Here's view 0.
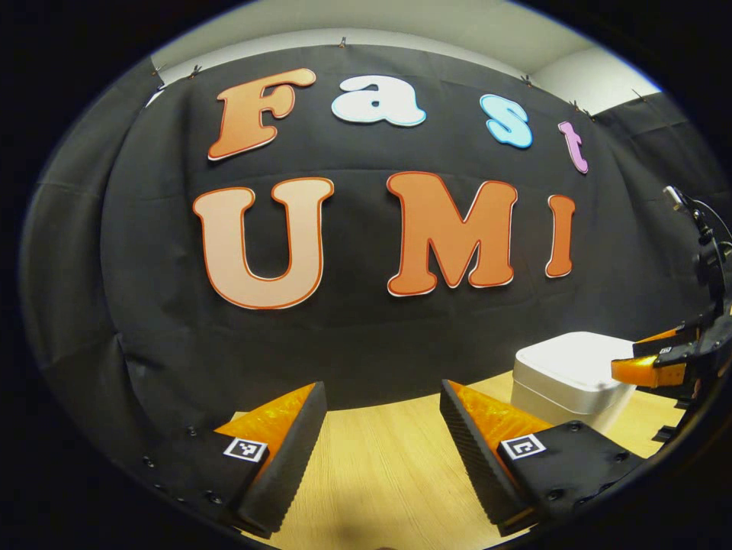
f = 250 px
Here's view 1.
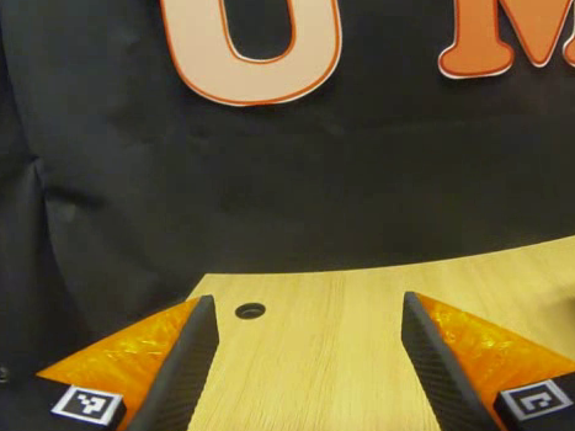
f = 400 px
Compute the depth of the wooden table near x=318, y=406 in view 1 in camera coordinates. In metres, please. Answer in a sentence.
The distance from the camera to the wooden table near x=318, y=406 in view 1 is 0.475 meters.
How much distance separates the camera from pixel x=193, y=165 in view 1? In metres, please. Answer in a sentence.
The photo places pixel x=193, y=165 in view 1 at a depth of 0.656 meters.
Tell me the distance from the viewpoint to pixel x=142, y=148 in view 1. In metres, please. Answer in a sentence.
The distance from the camera to pixel x=142, y=148 in view 1 is 0.616 meters.
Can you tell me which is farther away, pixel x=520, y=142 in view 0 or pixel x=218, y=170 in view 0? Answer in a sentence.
Between pixel x=520, y=142 in view 0 and pixel x=218, y=170 in view 0, the one lying at greater depth is pixel x=520, y=142 in view 0.
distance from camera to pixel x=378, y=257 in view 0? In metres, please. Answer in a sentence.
As far as I can tell, pixel x=378, y=257 in view 0 is 0.475 meters from the camera.
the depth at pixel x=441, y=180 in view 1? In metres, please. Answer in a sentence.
The distance from the camera to pixel x=441, y=180 in view 1 is 0.610 meters.
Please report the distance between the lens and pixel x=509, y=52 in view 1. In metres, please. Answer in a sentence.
The camera depth at pixel x=509, y=52 in view 1 is 0.472 meters.
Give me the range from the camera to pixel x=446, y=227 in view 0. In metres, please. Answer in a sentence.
The depth of pixel x=446, y=227 in view 0 is 0.482 meters.
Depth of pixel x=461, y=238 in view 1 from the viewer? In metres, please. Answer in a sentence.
The camera depth at pixel x=461, y=238 in view 1 is 0.669 meters.
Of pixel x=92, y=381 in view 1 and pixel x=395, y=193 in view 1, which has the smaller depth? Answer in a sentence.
Looking at pixel x=92, y=381 in view 1 and pixel x=395, y=193 in view 1, what sits nearer the lens is pixel x=92, y=381 in view 1.
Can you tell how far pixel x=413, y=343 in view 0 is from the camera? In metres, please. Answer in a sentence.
The range from the camera to pixel x=413, y=343 in view 0 is 0.509 meters.
